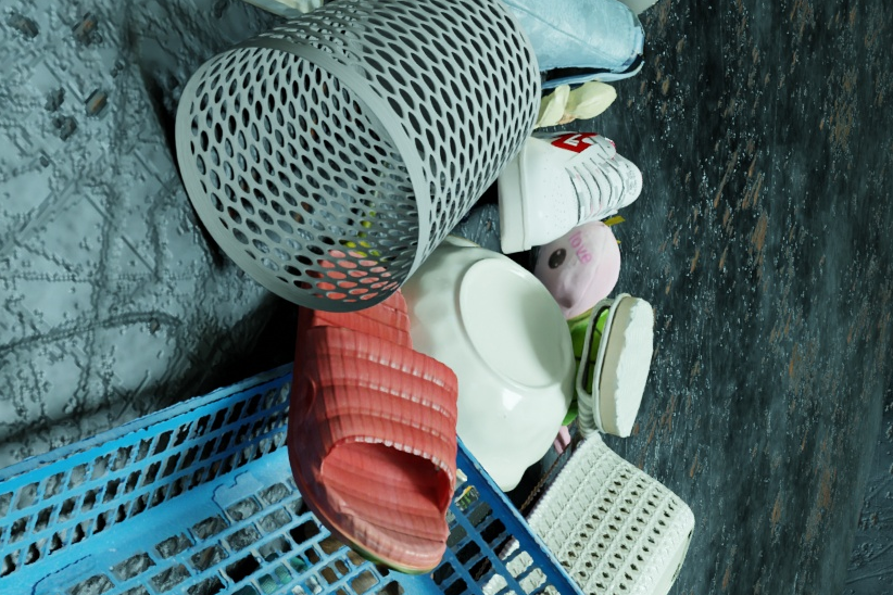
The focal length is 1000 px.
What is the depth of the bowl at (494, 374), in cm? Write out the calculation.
Edges: (440, 243), (546, 453)
Real span across the view ~ 17.6 cm
Apparent span = sqrt((546 - 440)**2 + (453 - 243)**2) = 235 px
Depth = focal length * real span / apparent span = 1000 * 17.6 / 235 = 74.9 cm
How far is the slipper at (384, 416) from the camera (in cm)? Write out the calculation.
Edges: (398, 290), (396, 569)
Real span across the view ~ 16.8 cm
Apparent span = sqrt((398 - 396)**2 + (569 - 290)**2) = 279 px
Depth = focal length * real span / apparent span = 1000 * 16.8 / 279 = 60.2 cm
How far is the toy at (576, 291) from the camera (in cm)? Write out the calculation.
Edges: (616, 242), (554, 447)
Real span across the view ~ 20.0 cm
Apparent span = sqrt((616 - 554)**2 + (447 - 242)**2) = 214 px
Depth = focal length * real span / apparent span = 1000 * 20.0 / 214 = 93.5 cm
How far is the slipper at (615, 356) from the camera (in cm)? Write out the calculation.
Edges: (628, 293), (599, 431)
Real span across the view ~ 11.7 cm
Apparent span = sqrt((628 - 599)**2 + (431 - 293)**2) = 141 px
Depth = focal length * real span / apparent span = 1000 * 11.7 / 141 = 83.0 cm
